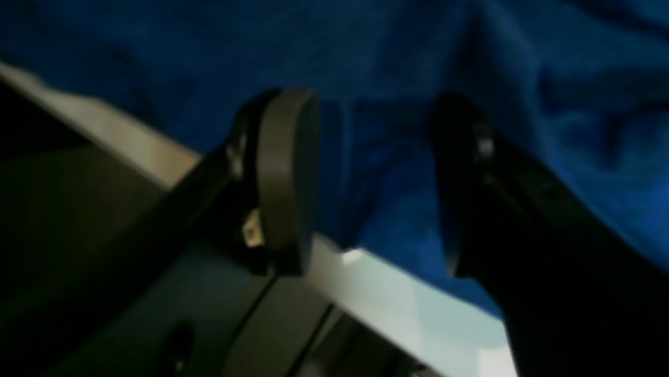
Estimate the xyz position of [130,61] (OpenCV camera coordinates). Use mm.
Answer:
(-86, -54, 185)

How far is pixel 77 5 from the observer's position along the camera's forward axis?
186 mm

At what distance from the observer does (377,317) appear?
7.25 inches

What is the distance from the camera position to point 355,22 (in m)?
0.144

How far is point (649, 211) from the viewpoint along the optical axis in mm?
117

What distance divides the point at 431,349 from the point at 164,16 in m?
0.175

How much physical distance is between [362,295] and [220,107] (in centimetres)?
9.8

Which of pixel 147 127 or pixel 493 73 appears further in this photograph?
pixel 147 127

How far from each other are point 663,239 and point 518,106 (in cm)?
5.7

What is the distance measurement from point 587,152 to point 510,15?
47mm

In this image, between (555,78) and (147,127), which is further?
(147,127)

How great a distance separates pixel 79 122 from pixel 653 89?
0.785ft

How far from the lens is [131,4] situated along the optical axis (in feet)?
0.582

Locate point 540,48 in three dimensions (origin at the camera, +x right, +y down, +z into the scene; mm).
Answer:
(61, -41, 119)

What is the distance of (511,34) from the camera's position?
0.118 m

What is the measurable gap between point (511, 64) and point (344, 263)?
0.340 feet

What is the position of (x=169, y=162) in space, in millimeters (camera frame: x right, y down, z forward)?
(-74, -12, 200)

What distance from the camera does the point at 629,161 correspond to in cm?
11.6

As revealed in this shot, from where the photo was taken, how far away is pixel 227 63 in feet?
0.563

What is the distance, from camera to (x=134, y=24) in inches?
7.04
